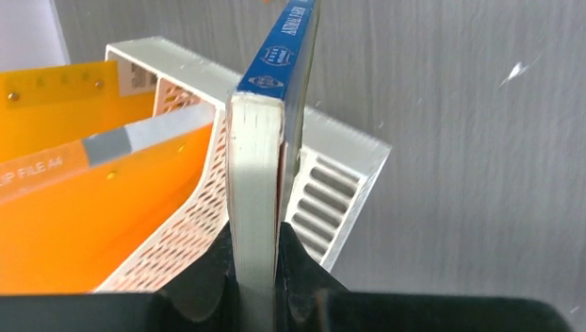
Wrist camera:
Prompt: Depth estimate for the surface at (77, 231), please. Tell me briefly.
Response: 35.1 cm, roughly.

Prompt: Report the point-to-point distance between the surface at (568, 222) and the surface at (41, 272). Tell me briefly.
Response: Looks like 48.1 cm.

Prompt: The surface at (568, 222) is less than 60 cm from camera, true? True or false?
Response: true

